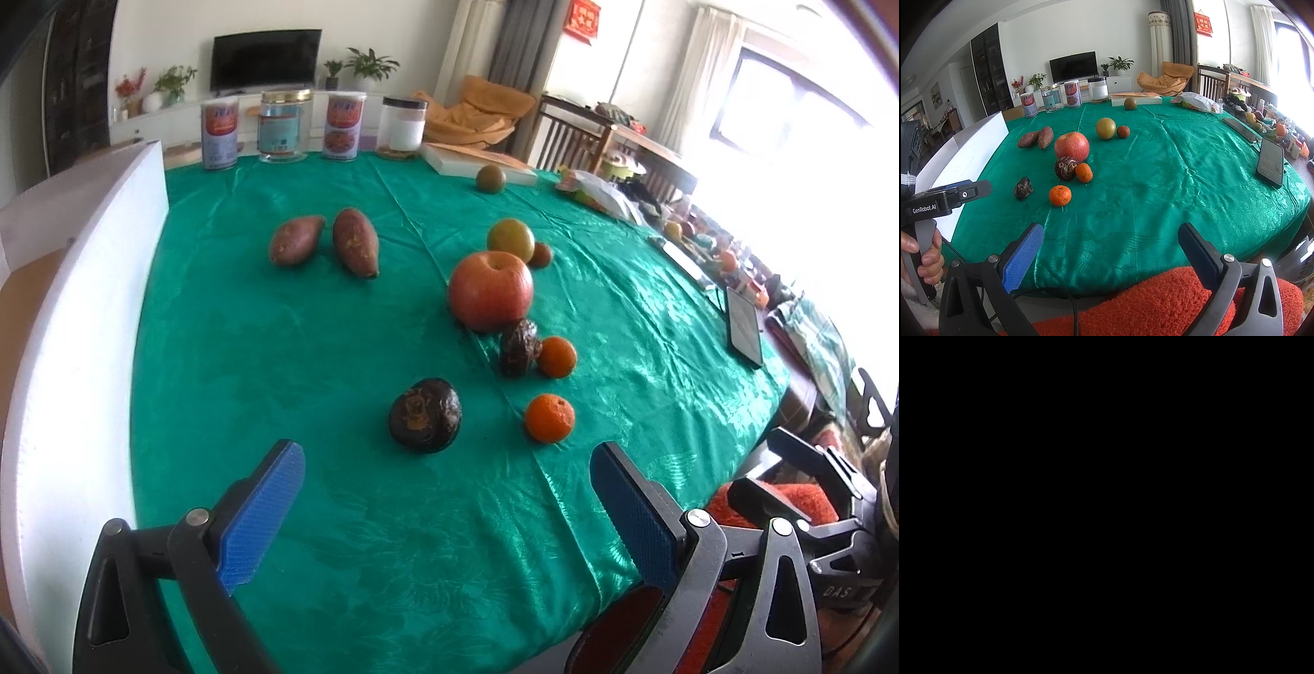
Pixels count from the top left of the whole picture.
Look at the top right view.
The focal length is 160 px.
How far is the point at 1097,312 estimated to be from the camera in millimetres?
103

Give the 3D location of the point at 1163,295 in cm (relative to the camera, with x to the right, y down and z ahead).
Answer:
(4.5, 9.7, 10.0)

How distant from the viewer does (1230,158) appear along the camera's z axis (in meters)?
0.277

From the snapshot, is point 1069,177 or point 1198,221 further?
point 1069,177

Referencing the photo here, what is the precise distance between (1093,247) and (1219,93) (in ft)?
7.571

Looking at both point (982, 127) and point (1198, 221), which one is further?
point (982, 127)

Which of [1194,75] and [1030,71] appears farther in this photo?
[1030,71]

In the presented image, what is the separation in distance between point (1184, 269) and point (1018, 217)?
0.243m

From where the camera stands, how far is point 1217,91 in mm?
1511

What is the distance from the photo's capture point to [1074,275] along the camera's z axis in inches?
6.03

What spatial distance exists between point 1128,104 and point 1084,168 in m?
0.377

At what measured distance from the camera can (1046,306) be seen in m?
0.132

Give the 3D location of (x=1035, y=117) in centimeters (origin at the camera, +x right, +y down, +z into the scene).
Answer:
(-33.4, -27.2, 62.0)

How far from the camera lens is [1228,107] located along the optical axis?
0.640 m

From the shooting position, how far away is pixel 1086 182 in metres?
0.260

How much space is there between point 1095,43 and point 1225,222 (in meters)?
3.196

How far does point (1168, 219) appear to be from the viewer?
7.73 inches
